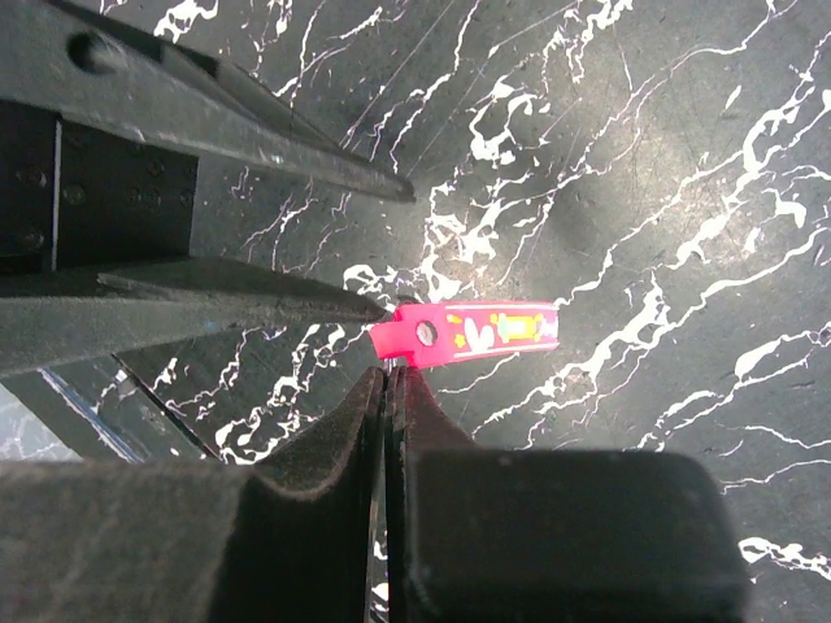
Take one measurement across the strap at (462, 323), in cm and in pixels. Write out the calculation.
True span ≈ 1.8 cm
Edge pixels: (462, 303), (464, 361)
Span in pixels = √((464 − 462)² + (361 − 303)²) = 58 px
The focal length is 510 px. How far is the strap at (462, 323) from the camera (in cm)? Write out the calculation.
Depth = focal length × true span ÷ span in pixels = 510 × 1.8 ÷ 58 = 15.8 cm
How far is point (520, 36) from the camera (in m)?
0.254
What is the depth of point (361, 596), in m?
0.072
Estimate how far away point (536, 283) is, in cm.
29.1
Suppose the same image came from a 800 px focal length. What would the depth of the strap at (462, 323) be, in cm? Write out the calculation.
Depth = focal length × true span ÷ span in pixels = 800 × 1.8 ÷ 58 = 24.8 cm
